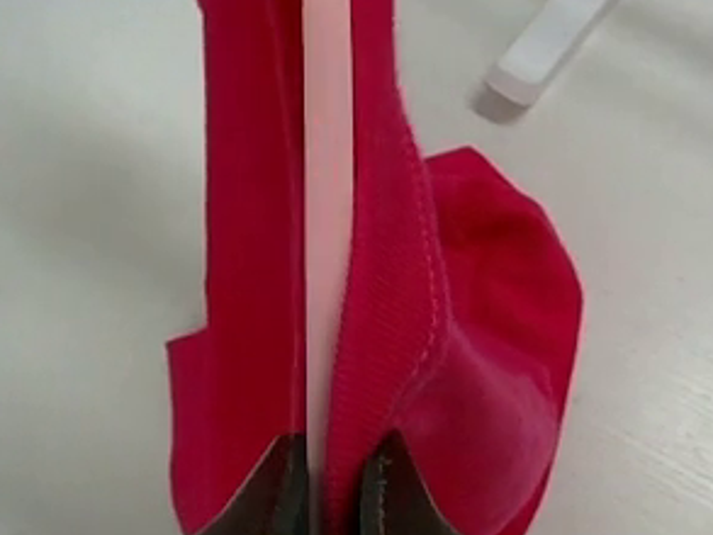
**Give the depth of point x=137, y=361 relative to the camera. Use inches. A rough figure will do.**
22 inches

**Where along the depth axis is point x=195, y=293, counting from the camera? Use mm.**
569 millimeters

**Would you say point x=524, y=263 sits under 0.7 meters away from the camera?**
Yes

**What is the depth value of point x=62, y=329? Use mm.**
573 millimeters

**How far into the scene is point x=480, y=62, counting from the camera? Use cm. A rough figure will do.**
61 centimeters

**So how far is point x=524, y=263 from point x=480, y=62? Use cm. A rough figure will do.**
15 centimeters

